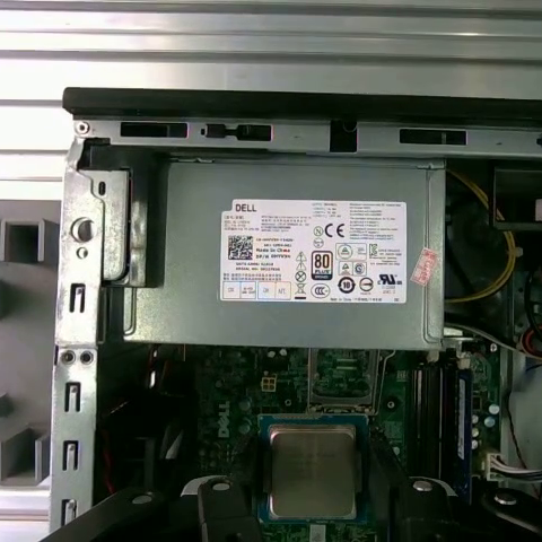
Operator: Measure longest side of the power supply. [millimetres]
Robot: 115
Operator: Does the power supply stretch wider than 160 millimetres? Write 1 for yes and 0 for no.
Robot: 0
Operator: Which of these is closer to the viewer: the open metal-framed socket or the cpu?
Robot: cpu
